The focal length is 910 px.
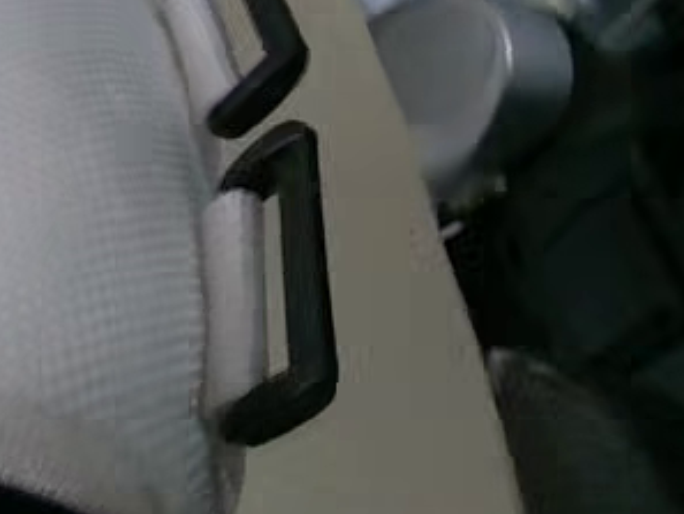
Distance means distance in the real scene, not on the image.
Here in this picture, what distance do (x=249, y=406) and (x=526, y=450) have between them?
0.03 metres

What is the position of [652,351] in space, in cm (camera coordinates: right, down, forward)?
(9.8, 3.1, 30.8)

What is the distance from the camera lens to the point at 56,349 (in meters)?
0.07

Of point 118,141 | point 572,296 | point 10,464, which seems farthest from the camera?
point 572,296

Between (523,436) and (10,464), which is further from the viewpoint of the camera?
(523,436)

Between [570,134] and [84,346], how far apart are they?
1.025ft

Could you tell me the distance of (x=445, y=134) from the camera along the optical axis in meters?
0.36

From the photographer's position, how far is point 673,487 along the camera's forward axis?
0.07 m

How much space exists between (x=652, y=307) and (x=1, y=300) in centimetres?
27.0

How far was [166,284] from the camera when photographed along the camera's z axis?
82 mm

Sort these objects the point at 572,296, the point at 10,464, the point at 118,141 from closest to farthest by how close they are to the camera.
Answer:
the point at 10,464, the point at 118,141, the point at 572,296

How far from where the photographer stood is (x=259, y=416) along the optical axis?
79 millimetres

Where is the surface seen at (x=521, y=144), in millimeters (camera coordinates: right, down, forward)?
(67, -42, 365)

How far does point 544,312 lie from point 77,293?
0.28 meters

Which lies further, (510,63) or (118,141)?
(510,63)

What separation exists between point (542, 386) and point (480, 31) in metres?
0.28

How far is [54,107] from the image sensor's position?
88 mm

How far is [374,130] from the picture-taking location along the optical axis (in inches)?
6.89

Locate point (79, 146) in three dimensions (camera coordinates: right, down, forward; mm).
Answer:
(-25, -11, 86)

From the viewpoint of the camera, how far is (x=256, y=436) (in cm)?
8.0

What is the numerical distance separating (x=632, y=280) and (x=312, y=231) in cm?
24.7

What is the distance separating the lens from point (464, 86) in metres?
0.36

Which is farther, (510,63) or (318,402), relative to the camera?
(510,63)
